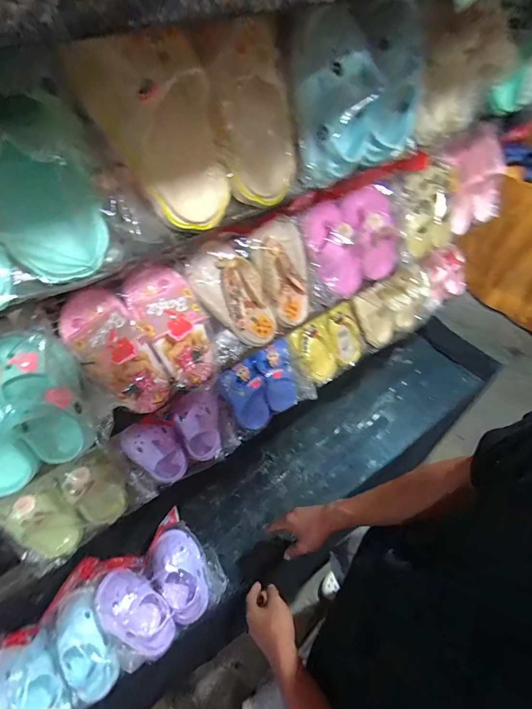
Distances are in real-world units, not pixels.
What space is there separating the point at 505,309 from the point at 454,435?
1245 millimetres

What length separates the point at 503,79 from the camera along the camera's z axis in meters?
0.49

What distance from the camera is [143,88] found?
258 millimetres

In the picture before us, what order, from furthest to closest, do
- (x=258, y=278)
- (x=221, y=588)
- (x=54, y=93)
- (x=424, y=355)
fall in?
(x=424, y=355) → (x=221, y=588) → (x=258, y=278) → (x=54, y=93)

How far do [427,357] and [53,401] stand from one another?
992mm

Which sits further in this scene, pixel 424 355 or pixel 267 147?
pixel 424 355

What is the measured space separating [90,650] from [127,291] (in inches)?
24.11

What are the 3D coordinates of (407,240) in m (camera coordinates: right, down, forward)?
(0.264, -0.212, 0.640)

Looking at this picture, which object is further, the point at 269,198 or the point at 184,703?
the point at 184,703

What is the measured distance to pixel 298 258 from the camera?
54.8cm

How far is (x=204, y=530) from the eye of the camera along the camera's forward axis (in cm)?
76.6

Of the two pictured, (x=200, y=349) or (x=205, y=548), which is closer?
(x=200, y=349)

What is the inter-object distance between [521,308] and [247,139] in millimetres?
2586

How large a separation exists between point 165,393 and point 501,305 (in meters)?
2.51

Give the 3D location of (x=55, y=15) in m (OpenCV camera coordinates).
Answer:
(-0.070, -0.113, 0.114)

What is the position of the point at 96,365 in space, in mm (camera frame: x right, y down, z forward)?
(-207, 13, 420)

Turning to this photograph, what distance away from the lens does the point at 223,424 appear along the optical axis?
666mm

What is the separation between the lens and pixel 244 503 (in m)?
0.81

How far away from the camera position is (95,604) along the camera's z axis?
0.63m

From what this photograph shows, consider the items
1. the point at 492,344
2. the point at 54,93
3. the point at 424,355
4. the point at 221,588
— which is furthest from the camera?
the point at 492,344

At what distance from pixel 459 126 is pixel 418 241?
18.8 cm

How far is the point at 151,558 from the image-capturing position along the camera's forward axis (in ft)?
2.22

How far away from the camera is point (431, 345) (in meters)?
1.06
